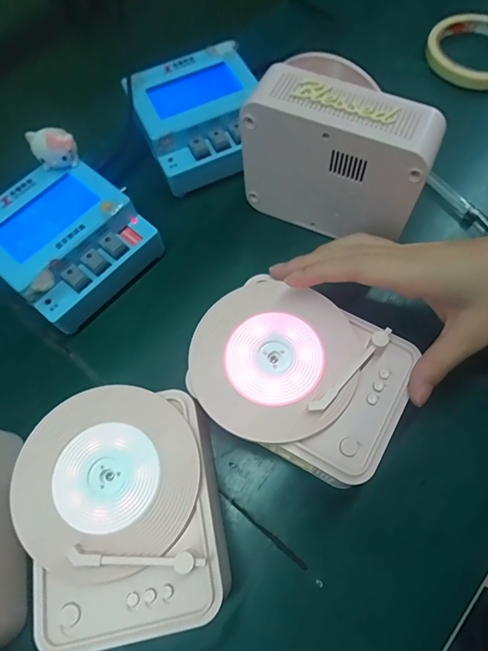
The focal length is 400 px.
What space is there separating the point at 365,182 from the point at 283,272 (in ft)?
0.265

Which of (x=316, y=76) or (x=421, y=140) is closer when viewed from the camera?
(x=421, y=140)

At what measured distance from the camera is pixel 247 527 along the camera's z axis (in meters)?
0.246

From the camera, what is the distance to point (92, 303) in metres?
0.301

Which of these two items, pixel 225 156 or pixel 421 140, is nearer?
pixel 421 140

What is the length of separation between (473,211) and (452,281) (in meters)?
0.144

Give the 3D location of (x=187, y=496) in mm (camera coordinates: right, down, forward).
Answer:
(-31, 93, 212)

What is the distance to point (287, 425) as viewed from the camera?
0.737 ft

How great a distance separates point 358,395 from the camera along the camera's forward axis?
23.3 centimetres

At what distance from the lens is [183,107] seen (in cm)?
34.4

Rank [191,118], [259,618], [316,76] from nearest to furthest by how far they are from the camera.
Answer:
[259,618], [316,76], [191,118]

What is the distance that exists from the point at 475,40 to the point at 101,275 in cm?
44.3

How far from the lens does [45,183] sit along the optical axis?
1.027ft

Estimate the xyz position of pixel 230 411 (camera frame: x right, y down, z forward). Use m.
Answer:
(-0.008, 0.050, 0.229)

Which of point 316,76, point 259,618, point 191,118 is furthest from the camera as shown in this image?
point 191,118

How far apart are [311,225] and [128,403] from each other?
7.87 inches

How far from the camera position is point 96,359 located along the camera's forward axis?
0.995 ft

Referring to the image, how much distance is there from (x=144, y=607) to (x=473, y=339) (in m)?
0.227

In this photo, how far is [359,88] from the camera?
0.257 metres

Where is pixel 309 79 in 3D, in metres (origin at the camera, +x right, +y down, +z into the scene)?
(0.042, -0.154, 0.262)

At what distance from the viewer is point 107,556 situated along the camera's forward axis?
0.652ft

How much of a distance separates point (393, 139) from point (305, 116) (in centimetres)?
5.5

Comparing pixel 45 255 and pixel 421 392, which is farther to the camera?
pixel 45 255
